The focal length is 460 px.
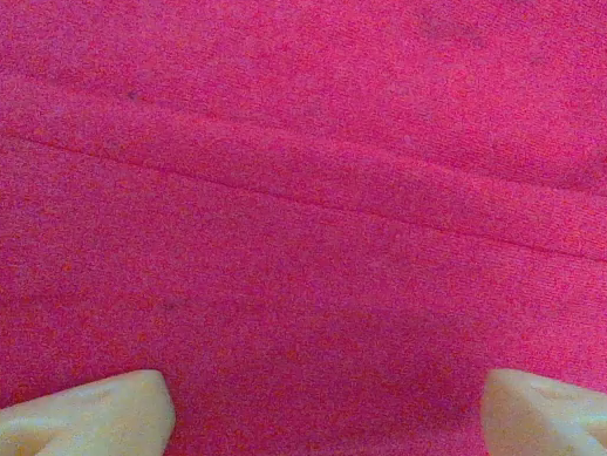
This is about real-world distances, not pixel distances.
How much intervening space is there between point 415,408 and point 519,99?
74 mm

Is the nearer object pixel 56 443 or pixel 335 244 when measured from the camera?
pixel 56 443

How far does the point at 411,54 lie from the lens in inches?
3.85

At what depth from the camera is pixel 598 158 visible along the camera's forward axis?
105 millimetres

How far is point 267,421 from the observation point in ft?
0.316

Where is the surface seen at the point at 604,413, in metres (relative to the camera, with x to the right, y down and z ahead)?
(0.047, 0.029, 0.070)

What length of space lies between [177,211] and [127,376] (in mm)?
32

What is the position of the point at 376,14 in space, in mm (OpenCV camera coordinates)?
(16, -45, 96)

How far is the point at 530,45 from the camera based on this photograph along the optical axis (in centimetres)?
10.3

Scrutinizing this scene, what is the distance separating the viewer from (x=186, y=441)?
94mm

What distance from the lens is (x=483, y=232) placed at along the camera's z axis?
10.0 centimetres

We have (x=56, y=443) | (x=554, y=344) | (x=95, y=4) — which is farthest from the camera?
(x=554, y=344)

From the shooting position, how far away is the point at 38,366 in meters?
0.087

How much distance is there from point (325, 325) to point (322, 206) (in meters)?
0.025

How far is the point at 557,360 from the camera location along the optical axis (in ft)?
0.351

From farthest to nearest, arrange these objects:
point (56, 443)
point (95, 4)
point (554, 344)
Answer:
point (554, 344), point (95, 4), point (56, 443)

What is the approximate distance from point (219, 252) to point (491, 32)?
0.254 feet

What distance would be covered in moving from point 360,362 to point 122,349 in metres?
0.048

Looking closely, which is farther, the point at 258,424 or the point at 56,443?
the point at 258,424

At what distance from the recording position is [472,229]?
9.9 centimetres

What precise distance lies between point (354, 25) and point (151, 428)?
3.59 inches

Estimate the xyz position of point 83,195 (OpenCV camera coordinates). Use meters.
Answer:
(-0.041, -0.006, 0.087)

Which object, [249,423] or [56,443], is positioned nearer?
[56,443]
